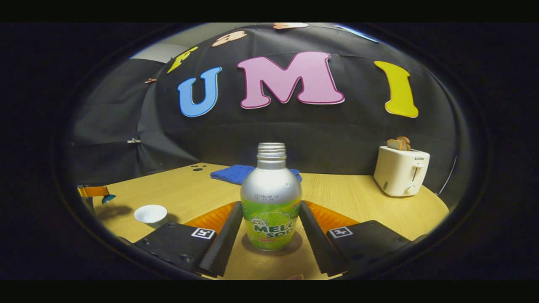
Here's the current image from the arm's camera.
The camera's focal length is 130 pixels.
Q1. Thinking about the blue towel at (233, 175), would the bottle need to go farther away from the camera or closer to the camera to end up in the same spot?
A1. farther

Q2. Given a 10 cm finger opening, is the bottle narrow enough? Yes or no?
A2. Yes.

